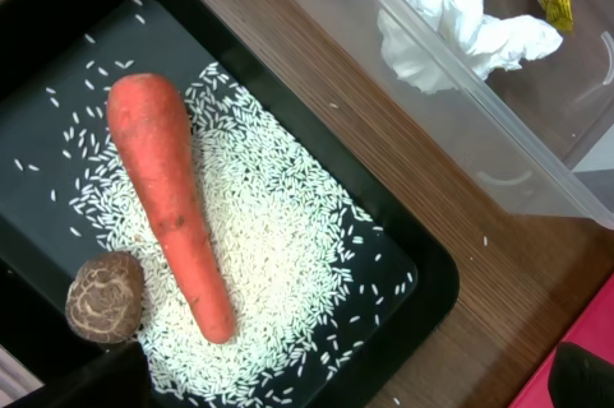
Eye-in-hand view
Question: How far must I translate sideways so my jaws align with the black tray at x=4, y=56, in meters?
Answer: 0.185 to the left

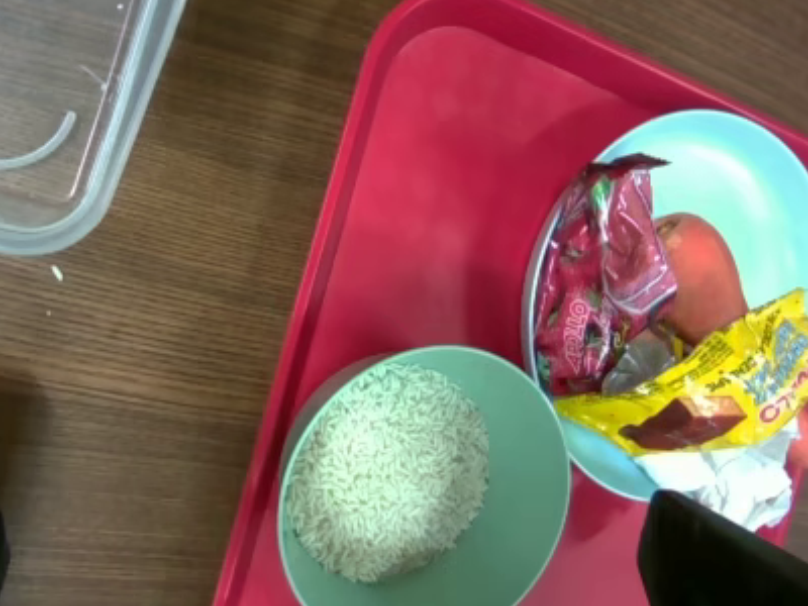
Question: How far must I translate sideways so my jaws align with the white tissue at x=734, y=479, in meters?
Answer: 0.174 to the right

